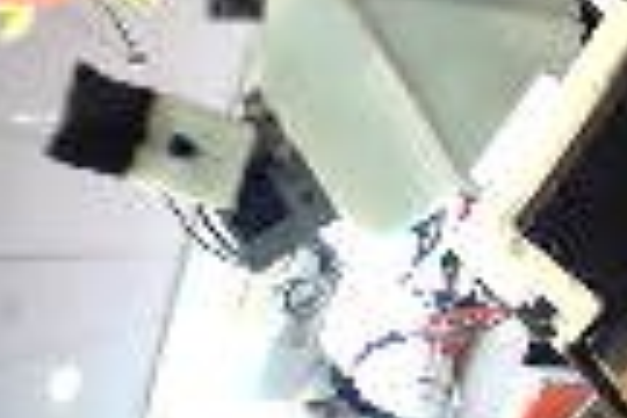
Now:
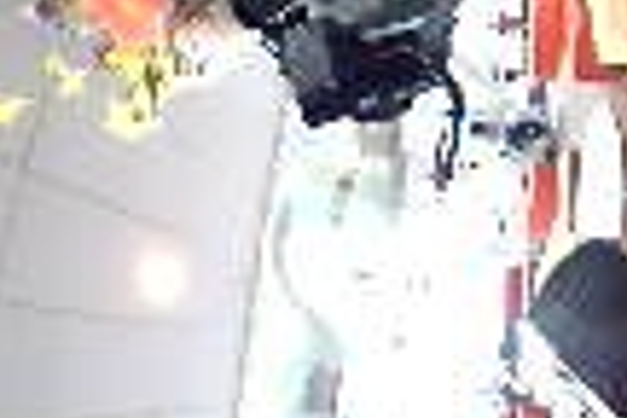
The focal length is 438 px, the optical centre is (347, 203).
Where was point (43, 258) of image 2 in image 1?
[10, 76]
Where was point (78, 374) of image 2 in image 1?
[32, 204]
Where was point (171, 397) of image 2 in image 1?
[122, 240]
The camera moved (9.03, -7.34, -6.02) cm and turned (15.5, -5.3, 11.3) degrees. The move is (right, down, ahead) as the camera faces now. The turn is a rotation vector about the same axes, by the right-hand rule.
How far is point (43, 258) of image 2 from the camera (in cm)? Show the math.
Same point in image 1: (10, 76)
Lens distortion: too large to triangulate
Depth ≈ 173.4 cm
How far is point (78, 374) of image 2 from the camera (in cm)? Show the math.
Same point in image 1: (32, 204)
Lens distortion: too large to triangulate
Depth ≈ 189.0 cm
